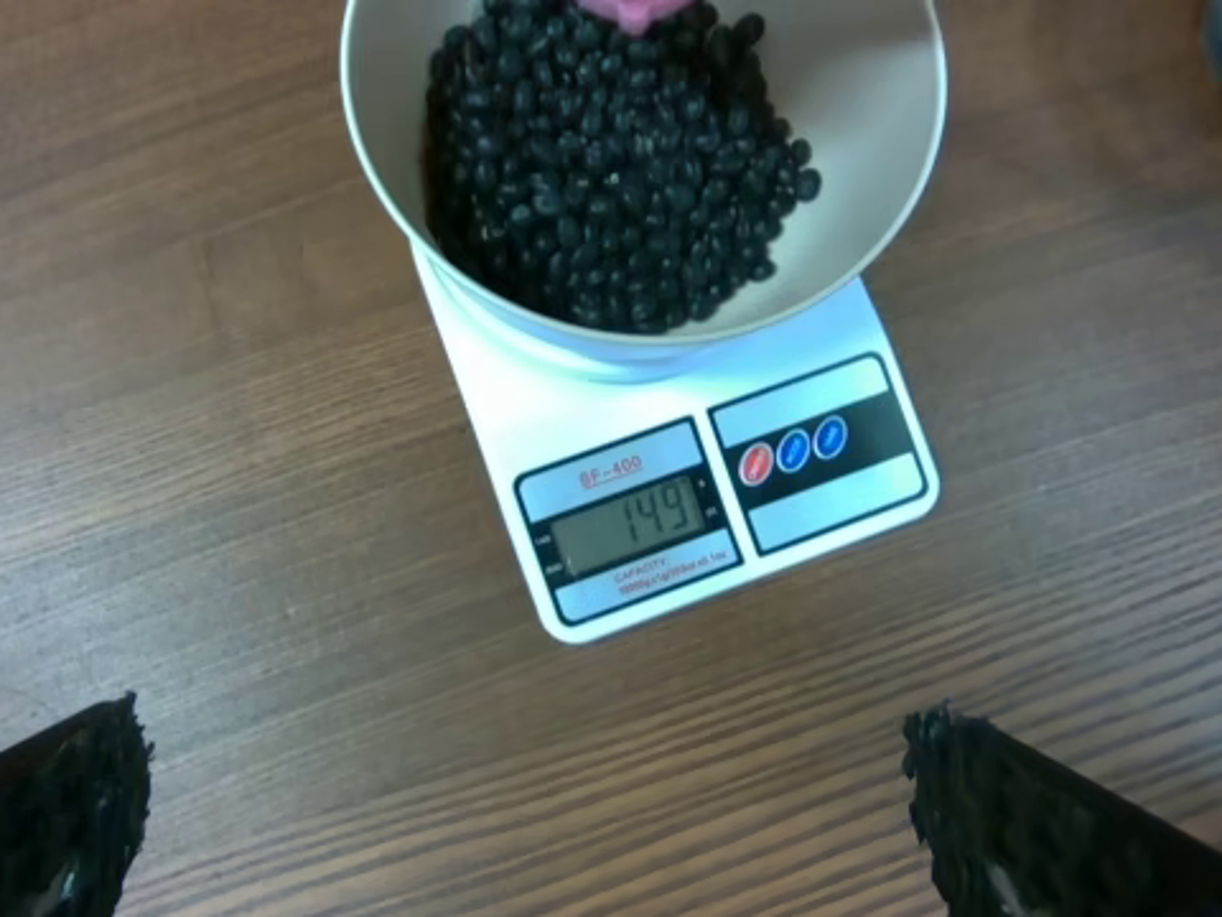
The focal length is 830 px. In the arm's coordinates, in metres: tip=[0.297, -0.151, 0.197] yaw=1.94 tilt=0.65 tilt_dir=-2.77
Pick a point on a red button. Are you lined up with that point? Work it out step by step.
Red button: at (759, 457)
Spot straight below the gripper: (542, 666)
Gap right in the image ≈ 0.076 m
Gap up in the image ≈ 0.074 m
Image right, in the arm's axes = (cos(yaw), sin(yaw)) = (cos(1.94), sin(1.94)) = (-0.361, 0.933)
Image up, in the arm's axes = (-sin(yaw), cos(yaw)) = (-0.933, -0.361)
Move = gap right × image right + gap up × image up = 0.076 × (-0.361, 0.933) + 0.074 × (-0.933, -0.361) = (-0.096, 0.044) m
Target = tip + move = (0.297, -0.151) + (-0.096, 0.044) = (0.201, -0.107) m
Length of the move = √((-0.096)² + 0.044²) = 0.106 m
Lined up (within 0.02 m)? 0.106 ≥ 0.02, so no
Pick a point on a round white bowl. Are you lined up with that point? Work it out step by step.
Round white bowl: at (849, 52)
Spot straight below the gripper: (542, 666)
Gap right in the image ≈ 0.095 m
Gap up in the image ≈ 0.195 m
Image right, in the arm's axes = (cos(yaw), sin(yaw)) = (cos(1.94), sin(1.94)) = (-0.361, 0.933)
Image up, in the arm's axes = (-sin(yaw), cos(yaw)) = (-0.933, -0.361)
Move = gap right × image right + gap up × image up = 0.095 × (-0.361, 0.933) + 0.195 × (-0.933, -0.361) = (-0.216, 0.018) m
Target = tip + move = (0.297, -0.151) + (-0.216, 0.018) = (0.081, -0.133) m
Length of the move = √((-0.216)² + 0.018²) = 0.217 m
Lined up (within 0.02 m)? 0.217 ≥ 0.02, so no
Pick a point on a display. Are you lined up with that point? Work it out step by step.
Display: at (612, 533)
Spot straight below the gripper: (542, 666)
Gap right in the image ≈ 0.023 m
Gap up in the image ≈ 0.047 m
Image right, in the arm's axes = (cos(yaw), sin(yaw)) = (cos(1.94), sin(1.94)) = (-0.361, 0.933)
Image up, in the arm's axes = (-sin(yaw), cos(yaw)) = (-0.933, -0.361)
Move = gap right × image right + gap up × image up = 0.023 × (-0.361, 0.933) + 0.047 × (-0.933, -0.361) = (-0.052, 0.004) m
Target = tip + move = (0.297, -0.151) + (-0.052, 0.004) = (0.245, -0.147) m
Length of the move = √((-0.052)² + 0.004²) = 0.052 m
Lined up (within 0.02 m)? 0.052 ≥ 0.02, so no
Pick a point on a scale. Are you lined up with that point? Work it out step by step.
Scale: at (709, 469)
Spot straight below the gripper: (542, 666)
Gap right in the image ≈ 0.058 m
Gap up in the image ≈ 0.069 m
Image right, in the arm's axes = (cos(yaw), sin(yaw)) = (cos(1.94), sin(1.94)) = (-0.361, 0.933)
Image up, in the arm's axes = (-sin(yaw), cos(yaw)) = (-0.933, -0.361)
Move = gap right × image right + gap up × image up = 0.058 × (-0.361, 0.933) + 0.069 × (-0.933, -0.361) = (-0.085, 0.029) m
Target = tip + move = (0.297, -0.151) + (-0.085, 0.029) = (0.212, -0.122) m
Length of the move = √((-0.085)² + 0.029²) = 0.090 m
Lined up (within 0.02 m)? 0.090 ≥ 0.02, so no
